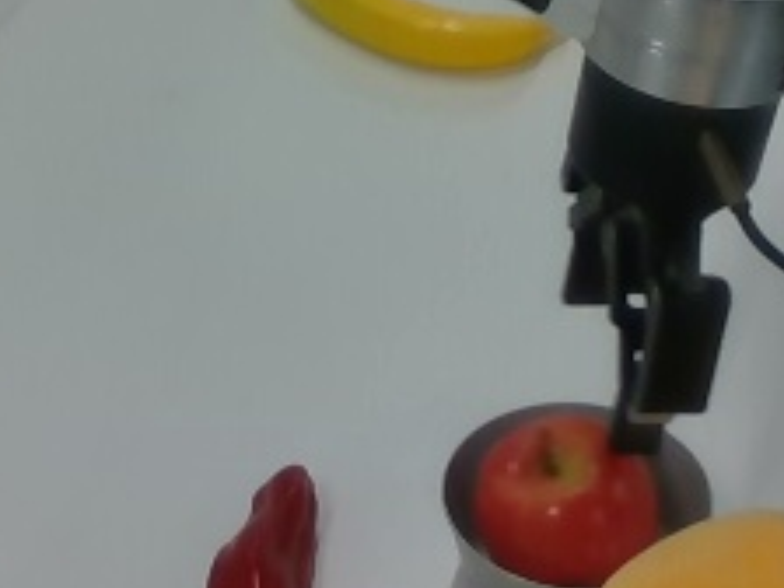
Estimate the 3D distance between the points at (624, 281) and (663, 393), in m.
0.046
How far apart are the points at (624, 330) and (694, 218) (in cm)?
5.6
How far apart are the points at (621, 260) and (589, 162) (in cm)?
4.6
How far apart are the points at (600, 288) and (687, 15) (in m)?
0.217
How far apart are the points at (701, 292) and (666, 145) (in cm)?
5.6
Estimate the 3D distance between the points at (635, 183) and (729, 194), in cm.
3.7
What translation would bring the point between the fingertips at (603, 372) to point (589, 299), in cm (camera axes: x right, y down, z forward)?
0.0, -2.9, 3.3
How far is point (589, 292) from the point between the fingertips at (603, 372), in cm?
4.4
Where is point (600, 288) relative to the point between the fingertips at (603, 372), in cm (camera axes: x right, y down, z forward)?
0.4, -3.4, 2.9
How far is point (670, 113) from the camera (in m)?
0.777
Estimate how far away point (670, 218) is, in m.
0.800
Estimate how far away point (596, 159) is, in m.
0.803
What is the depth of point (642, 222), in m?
0.815
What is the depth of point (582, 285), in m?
0.927
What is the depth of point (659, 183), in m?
0.791
